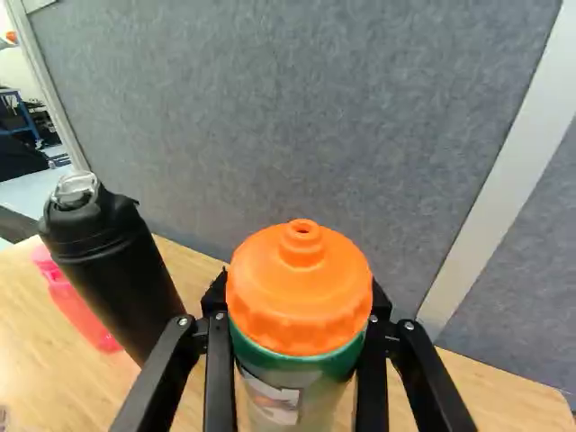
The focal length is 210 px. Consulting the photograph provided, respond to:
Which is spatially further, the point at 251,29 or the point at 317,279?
the point at 251,29

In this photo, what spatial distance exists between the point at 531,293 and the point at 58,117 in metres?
0.94

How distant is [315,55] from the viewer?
0.23 m

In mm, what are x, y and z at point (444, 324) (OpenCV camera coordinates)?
(225, 152, 327)

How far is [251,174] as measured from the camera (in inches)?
13.69

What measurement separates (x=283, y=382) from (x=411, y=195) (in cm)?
24.3

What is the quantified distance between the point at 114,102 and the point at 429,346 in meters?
0.59

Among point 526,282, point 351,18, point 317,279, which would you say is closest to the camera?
point 317,279

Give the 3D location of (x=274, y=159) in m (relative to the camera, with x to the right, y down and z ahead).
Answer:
(-0.032, -0.096, 0.316)

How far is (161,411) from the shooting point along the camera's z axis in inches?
3.39

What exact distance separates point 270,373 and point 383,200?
0.792ft

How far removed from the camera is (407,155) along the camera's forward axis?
240 mm

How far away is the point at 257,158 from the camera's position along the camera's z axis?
0.33m

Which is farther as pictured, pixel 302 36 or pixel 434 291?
pixel 434 291

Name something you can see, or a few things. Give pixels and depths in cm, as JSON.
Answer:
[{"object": "green bottle", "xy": [299, 314], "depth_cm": 8.0}, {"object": "black flask", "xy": [113, 265], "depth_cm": 18.0}, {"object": "grey partition", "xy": [297, 117], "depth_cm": 27.2}]

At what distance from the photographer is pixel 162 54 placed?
30.9 centimetres

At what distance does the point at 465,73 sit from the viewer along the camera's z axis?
18.8 centimetres

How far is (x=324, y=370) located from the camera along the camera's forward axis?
91mm
